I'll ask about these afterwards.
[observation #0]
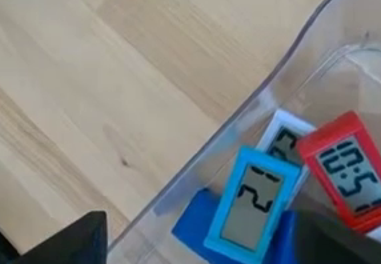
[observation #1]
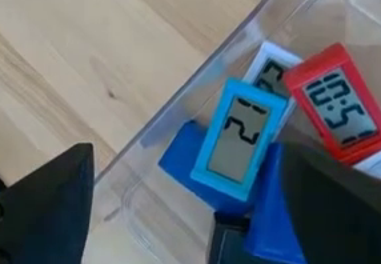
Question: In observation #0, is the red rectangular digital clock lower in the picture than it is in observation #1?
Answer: yes

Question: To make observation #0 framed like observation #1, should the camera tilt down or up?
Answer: down

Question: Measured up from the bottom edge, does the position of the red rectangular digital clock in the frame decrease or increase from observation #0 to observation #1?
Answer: increase

